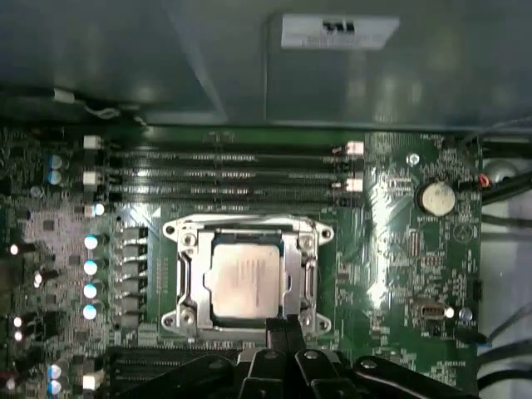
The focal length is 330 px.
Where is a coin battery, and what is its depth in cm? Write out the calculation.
Pixel: (437, 198)
Edge pixels: (416, 199), (455, 199)
Size in pixels = 455 - 416 = 39 px
Physical size: about 2.3 cm
Distance = focal length * physical size / size in pixels = 330 * 2.3 / 39 = 19.5 cm
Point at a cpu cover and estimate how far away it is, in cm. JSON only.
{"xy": [302, 270], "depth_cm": 19.4}
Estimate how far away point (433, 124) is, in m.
0.19
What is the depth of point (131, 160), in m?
0.20
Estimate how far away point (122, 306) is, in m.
0.19
